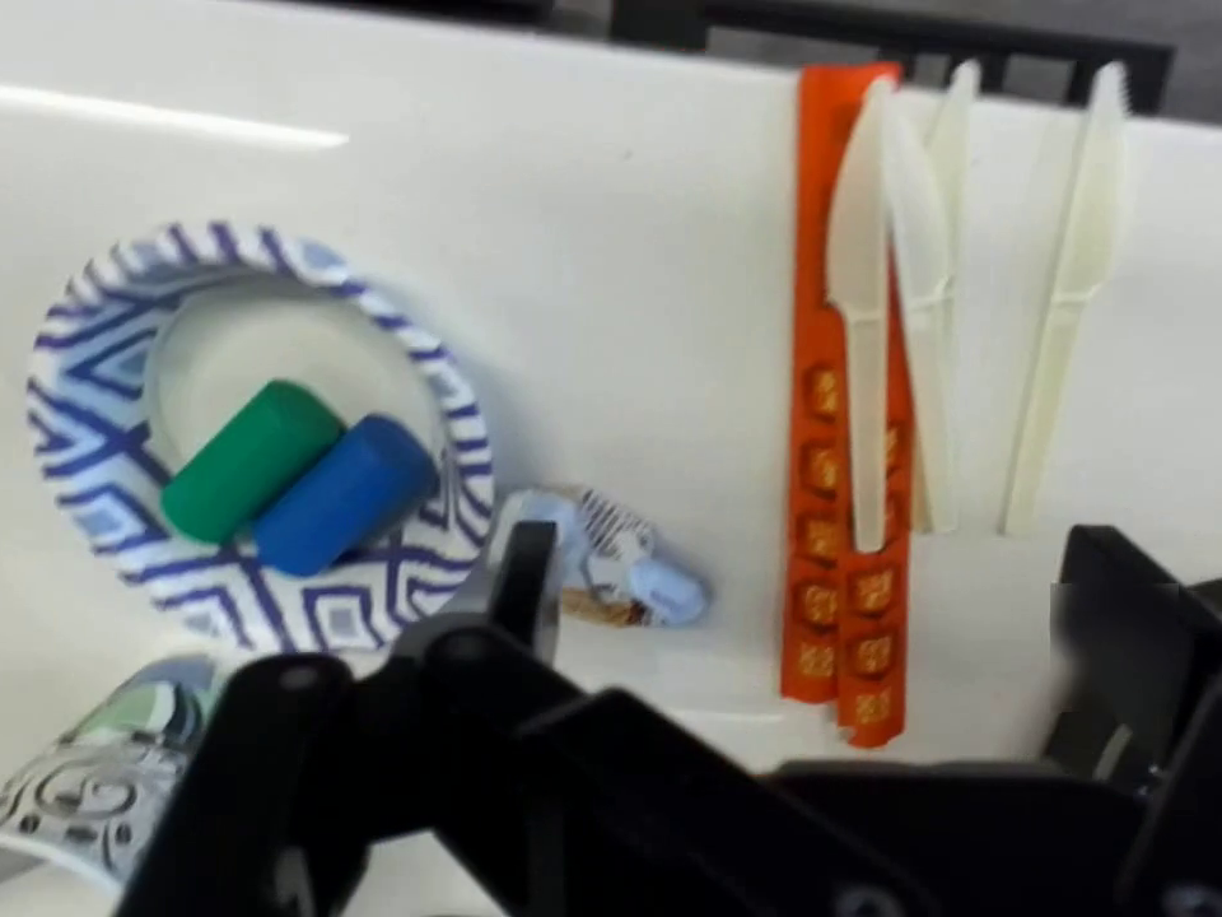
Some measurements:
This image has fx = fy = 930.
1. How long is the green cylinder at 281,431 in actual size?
6.6 centimeters
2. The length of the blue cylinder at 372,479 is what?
6.6 centimeters
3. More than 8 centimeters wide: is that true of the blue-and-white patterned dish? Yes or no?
Yes
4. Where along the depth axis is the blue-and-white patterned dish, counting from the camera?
32.7 centimeters
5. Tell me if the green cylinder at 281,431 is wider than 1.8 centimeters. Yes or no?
Yes
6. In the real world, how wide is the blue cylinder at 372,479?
3.2 centimeters
